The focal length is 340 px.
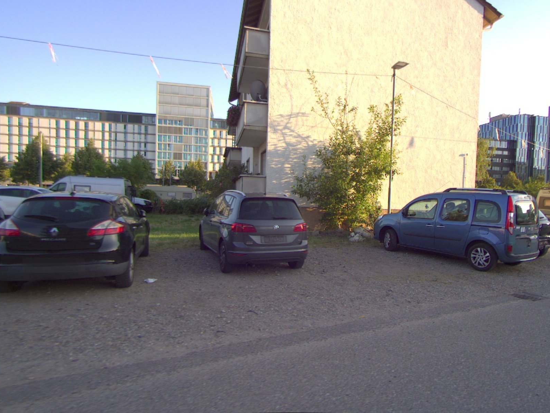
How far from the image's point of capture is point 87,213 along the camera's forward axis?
4999 millimetres

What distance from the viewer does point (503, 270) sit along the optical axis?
24.3 feet

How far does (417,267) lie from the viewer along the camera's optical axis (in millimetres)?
7461

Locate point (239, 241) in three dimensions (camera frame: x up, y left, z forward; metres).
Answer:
(-0.61, 0.65, 6.31)

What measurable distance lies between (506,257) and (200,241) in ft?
24.0

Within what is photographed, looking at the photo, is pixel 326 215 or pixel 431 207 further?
pixel 326 215

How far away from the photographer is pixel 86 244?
16.2 ft

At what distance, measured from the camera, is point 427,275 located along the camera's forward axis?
263 inches

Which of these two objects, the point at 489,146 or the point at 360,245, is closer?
the point at 360,245

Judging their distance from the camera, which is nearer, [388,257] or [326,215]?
[388,257]

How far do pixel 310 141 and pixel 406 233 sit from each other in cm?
597

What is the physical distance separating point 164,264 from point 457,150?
13742mm

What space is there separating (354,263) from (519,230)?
12.4ft

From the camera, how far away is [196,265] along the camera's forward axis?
23.4ft

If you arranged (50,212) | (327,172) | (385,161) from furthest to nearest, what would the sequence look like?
1. (327,172)
2. (385,161)
3. (50,212)

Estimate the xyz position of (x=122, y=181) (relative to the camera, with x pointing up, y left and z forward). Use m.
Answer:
(1.53, 9.79, 22.55)

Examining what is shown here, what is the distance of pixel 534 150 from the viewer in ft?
51.4

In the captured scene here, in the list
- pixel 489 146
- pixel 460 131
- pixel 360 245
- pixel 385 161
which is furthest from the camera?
pixel 489 146

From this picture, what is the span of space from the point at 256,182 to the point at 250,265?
22.3 ft

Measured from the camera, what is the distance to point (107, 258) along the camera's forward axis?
5.02m

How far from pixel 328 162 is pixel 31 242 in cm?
976

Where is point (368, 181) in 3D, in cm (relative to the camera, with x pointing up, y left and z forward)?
(86, -341, 1213)

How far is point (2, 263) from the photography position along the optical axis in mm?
4521
